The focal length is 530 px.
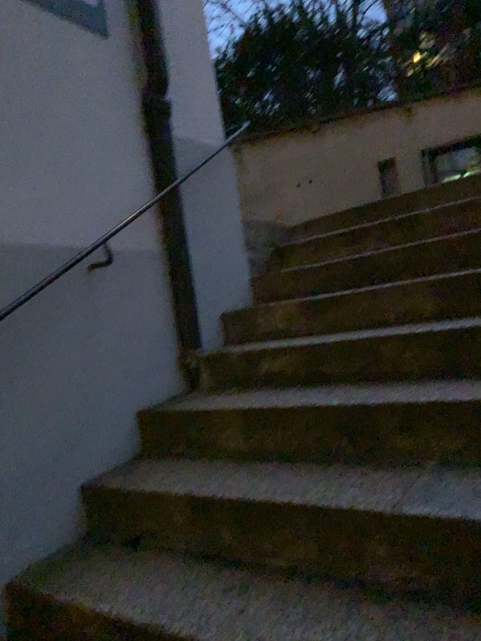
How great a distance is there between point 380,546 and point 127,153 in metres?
1.87

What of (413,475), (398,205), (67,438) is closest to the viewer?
(413,475)

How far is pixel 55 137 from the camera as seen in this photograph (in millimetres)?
2023

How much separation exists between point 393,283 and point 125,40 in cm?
165

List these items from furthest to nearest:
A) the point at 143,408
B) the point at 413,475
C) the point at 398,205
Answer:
the point at 398,205 → the point at 143,408 → the point at 413,475

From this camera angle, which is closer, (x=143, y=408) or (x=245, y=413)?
(x=245, y=413)

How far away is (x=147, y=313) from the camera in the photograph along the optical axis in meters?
2.34

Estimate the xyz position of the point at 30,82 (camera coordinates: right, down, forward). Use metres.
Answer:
(-0.77, -0.85, 1.96)

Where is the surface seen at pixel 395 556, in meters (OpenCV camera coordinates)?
(0.36, 0.55, 1.22)

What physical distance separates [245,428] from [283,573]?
576 mm

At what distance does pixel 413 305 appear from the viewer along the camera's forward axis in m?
2.15

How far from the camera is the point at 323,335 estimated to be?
215 cm

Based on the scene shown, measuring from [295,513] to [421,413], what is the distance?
0.45 meters

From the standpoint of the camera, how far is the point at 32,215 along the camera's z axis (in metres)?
1.90

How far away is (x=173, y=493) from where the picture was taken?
162 cm

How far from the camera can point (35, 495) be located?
175cm

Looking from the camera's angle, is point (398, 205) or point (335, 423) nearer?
point (335, 423)

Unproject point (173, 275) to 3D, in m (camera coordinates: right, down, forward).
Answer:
(-0.31, -0.18, 2.48)

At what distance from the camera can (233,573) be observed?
4.74ft

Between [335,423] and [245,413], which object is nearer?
[335,423]

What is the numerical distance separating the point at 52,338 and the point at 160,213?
0.80 metres

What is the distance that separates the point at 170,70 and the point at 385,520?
2.39m

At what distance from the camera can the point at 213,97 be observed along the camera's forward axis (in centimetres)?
303
